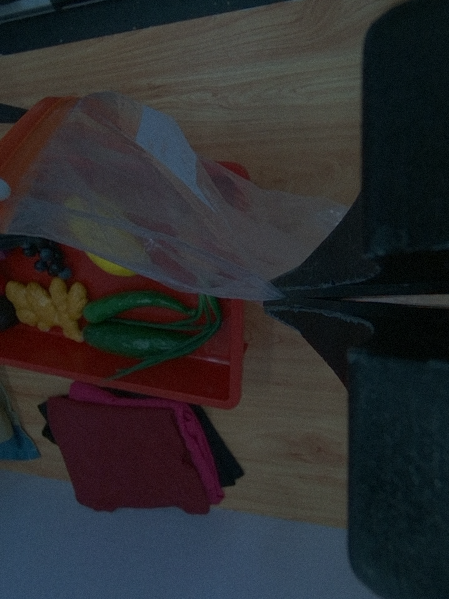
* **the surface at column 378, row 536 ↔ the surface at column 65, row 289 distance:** 59.3 centimetres
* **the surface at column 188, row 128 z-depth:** 46.1 centimetres
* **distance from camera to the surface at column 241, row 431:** 61.0 centimetres
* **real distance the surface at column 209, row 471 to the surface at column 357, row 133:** 50.4 centimetres
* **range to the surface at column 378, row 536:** 3.2 centimetres
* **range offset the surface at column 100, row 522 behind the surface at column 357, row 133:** 26.8 centimetres
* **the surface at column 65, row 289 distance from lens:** 57.4 centimetres
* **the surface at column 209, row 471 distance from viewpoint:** 61.8 centimetres
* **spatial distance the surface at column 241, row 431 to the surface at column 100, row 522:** 30.2 centimetres
